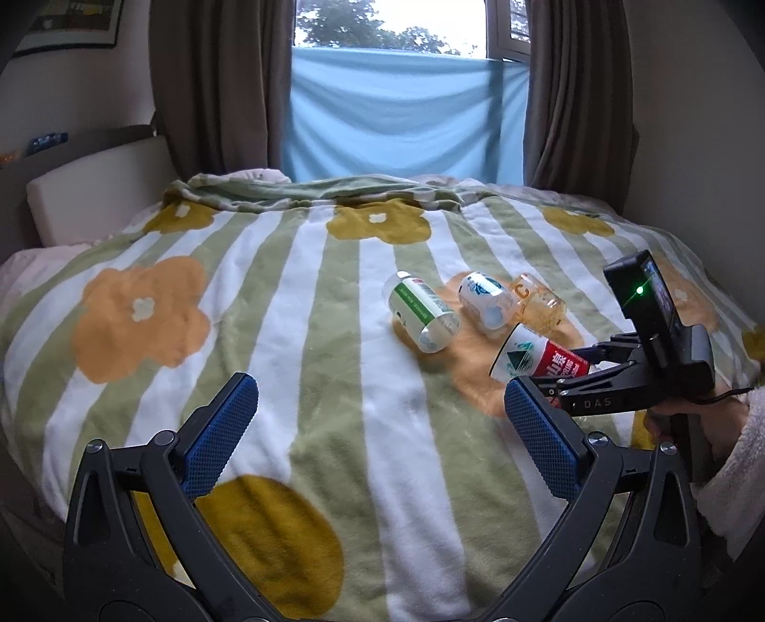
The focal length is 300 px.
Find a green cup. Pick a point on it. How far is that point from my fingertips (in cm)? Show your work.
Where the fingertips would meet: at (382, 370), depth ≈ 13.1 cm
Green cup: at (420, 311), depth ≈ 34.8 cm
Ahead = object depth − fingertip depth = 34.8 − 13.1 = 21.7 cm
Right of the fingertips ≈ 4.4 cm
Down from the fingertips ≈ -1.4 cm
Total distance = √(ahead² + right² + down²) = √(21.7² + 4.4² + (-1.4)²) = 22.2 cm
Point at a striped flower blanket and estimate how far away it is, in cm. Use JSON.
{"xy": [297, 335], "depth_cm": 37.8}
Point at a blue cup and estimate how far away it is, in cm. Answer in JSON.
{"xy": [486, 299], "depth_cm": 38.2}
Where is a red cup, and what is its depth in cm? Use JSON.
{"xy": [540, 358], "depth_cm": 24.0}
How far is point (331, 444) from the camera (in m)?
0.241
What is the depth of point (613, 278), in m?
0.154
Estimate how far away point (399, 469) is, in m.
0.225
